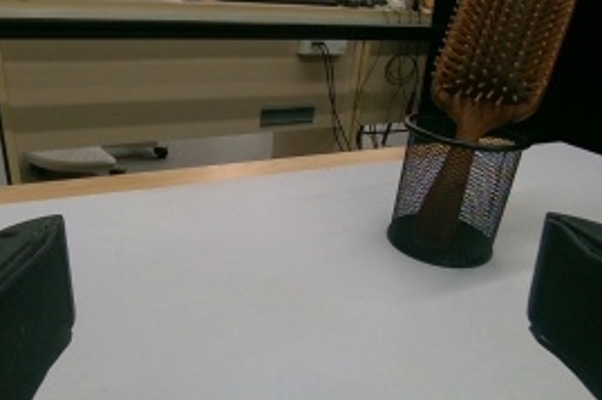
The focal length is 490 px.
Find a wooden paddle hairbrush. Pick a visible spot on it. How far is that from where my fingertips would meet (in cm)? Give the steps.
Where the fingertips would meet: pixel (288, 235), depth ≈ 11.4 cm
Wooden paddle hairbrush: pixel (495, 63), depth ≈ 36.2 cm
Forward = object depth - fingertip depth = 36.2 - 11.4 = 24.8 cm
Right of the fingertips ≈ 17.7 cm
Down from the fingertips ≈ -11.2 cm
Distance = sqrt(forward^2 + right^2 + down^2) = sqrt(24.8^2 + 17.7^2 + (-11.2)^2) = 32.5 cm
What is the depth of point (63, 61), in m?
1.338
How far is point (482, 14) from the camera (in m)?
0.373
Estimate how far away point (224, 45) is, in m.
1.499
